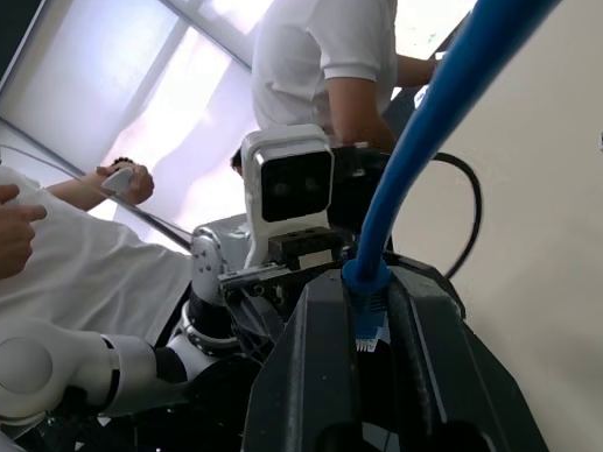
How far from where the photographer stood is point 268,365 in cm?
6.8

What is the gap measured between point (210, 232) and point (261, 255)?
89mm

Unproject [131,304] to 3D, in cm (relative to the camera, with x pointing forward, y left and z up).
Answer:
(91.5, 33.5, -15.6)

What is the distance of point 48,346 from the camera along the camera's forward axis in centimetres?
30.6

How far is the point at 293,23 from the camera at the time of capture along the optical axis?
86.9 cm

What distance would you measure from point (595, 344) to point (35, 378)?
338 mm

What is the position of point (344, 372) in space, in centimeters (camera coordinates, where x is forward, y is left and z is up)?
(6.2, -0.6, -2.0)

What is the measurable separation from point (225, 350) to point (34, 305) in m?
0.58

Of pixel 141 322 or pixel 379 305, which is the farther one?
pixel 141 322

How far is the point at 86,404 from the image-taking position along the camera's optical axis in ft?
1.07

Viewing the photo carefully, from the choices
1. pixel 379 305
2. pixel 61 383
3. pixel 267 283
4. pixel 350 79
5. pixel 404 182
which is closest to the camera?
pixel 404 182

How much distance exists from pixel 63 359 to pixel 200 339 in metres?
0.10

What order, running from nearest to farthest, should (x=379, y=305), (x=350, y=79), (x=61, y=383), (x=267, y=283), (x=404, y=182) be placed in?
(x=404, y=182) → (x=379, y=305) → (x=267, y=283) → (x=61, y=383) → (x=350, y=79)

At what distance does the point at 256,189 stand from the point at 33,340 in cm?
19.3

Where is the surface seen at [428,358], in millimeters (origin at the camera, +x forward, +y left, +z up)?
(64, -18, -19)

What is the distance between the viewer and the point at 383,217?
7.6 cm

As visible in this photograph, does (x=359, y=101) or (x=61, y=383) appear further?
(x=359, y=101)

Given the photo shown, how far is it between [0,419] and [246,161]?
228 mm

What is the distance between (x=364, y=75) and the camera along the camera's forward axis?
0.81 metres

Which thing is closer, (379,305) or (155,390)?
(379,305)

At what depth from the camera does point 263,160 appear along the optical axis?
0.22 metres

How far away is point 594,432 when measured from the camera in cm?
21.7

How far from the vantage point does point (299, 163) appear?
0.23 meters
